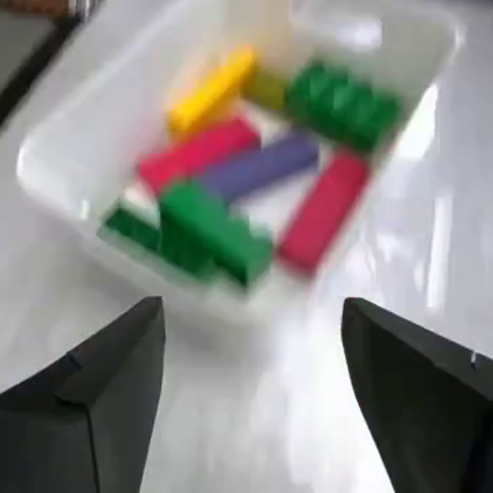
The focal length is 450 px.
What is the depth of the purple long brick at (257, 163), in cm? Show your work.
True span: about 2.3 cm
Edge pixels: (252, 151), (267, 186)
Apparent span = sqrt((267 - 252)^2 + (186 - 151)^2) = 38 px
Depth = focal length * true span / apparent span = 450 * 2.3 / 38 = 27.2 cm
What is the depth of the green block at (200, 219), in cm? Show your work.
True span: about 6.5 cm
Edge pixels: (164, 193), (266, 268)
Apparent span = sqrt((266 - 164)^2 + (268 - 193)^2) = 127 px
Depth = focal length * true span / apparent span = 450 * 6.5 / 127 = 23.0 cm
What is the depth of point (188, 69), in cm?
28.3
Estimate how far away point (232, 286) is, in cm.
24.0
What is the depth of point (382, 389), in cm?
8.6
